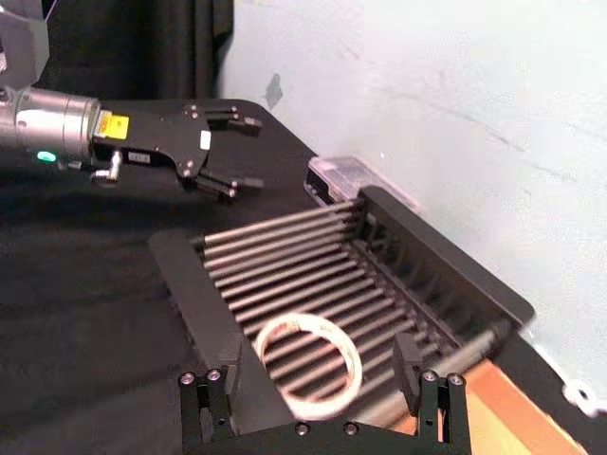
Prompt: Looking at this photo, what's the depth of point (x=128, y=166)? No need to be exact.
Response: approximately 0.54 m

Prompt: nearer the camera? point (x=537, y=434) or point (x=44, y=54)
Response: point (x=44, y=54)

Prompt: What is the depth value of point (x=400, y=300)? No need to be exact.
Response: approximately 0.41 m

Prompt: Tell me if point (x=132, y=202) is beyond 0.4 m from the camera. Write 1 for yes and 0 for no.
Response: 1

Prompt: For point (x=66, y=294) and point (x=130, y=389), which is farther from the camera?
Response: point (x=66, y=294)

